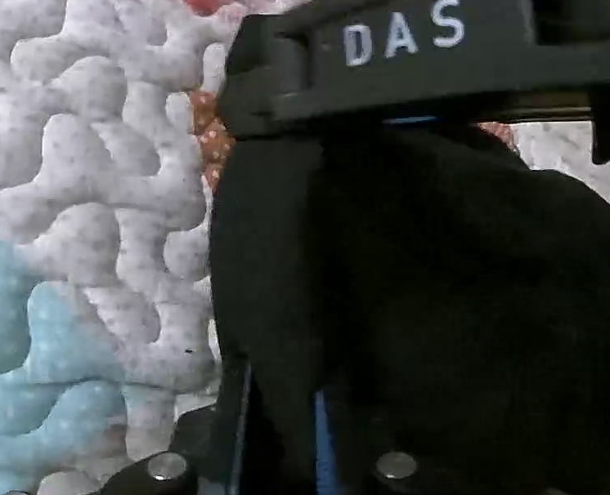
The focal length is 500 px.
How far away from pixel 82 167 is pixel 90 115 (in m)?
0.02

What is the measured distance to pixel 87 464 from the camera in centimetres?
9.6

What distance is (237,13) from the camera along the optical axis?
0.17 metres

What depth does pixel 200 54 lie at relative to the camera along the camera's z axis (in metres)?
0.15

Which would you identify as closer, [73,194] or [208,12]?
[73,194]

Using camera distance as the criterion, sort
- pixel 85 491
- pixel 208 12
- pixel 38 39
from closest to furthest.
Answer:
pixel 85 491 → pixel 38 39 → pixel 208 12

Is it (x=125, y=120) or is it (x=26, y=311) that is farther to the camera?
(x=125, y=120)

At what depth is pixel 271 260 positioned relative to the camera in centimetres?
11.7

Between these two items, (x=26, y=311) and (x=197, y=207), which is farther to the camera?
(x=197, y=207)

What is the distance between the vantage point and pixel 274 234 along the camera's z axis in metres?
0.12

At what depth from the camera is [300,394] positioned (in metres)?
0.11

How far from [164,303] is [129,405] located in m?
0.03

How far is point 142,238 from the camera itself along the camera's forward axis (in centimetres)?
12.2

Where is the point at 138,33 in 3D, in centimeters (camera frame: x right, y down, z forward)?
(-5.0, -6.5, 13.6)

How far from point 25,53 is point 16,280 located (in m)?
0.06

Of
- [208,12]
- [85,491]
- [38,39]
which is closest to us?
[85,491]

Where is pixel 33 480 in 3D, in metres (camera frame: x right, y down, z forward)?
(-0.057, 0.050, 0.087)

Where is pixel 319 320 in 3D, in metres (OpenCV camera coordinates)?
(0.003, 0.016, 0.112)

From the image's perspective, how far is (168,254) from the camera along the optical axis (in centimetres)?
12.6

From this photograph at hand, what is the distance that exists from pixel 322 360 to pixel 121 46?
104 mm

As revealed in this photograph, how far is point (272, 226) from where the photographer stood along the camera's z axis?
0.12 m
